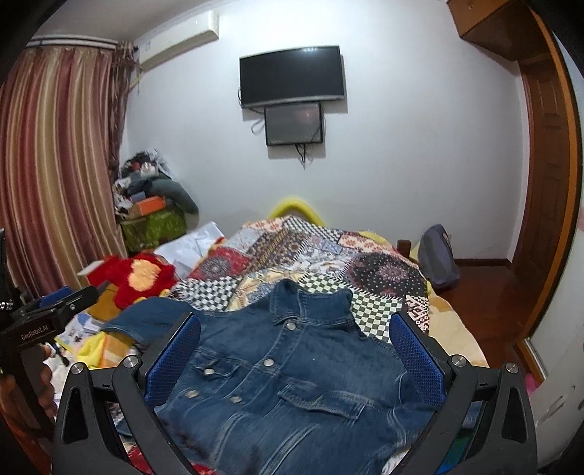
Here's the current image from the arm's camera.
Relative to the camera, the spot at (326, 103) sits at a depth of 53 in.
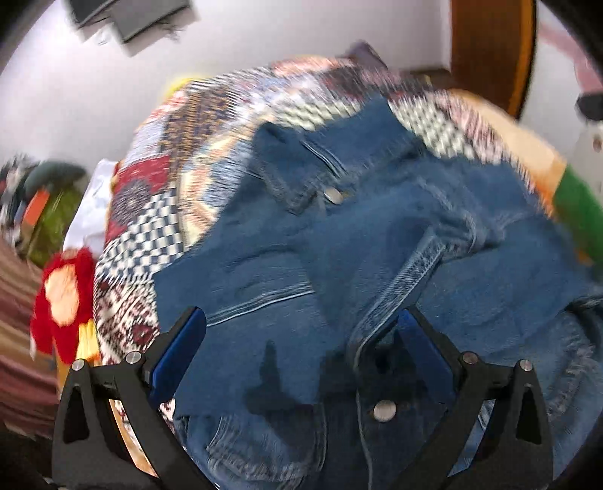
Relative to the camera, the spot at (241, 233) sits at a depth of 10 in.
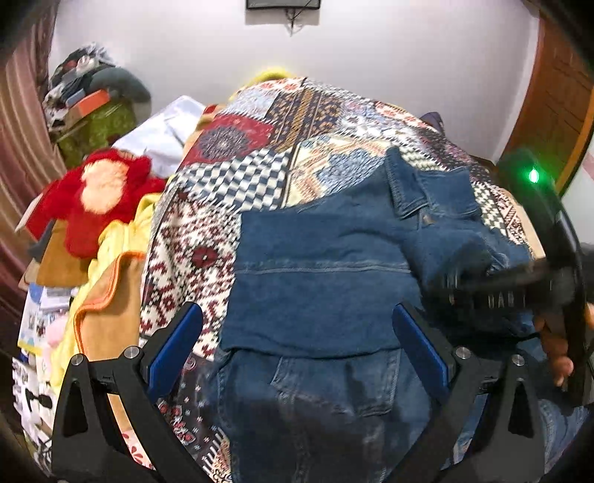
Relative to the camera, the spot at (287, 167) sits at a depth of 15 in.
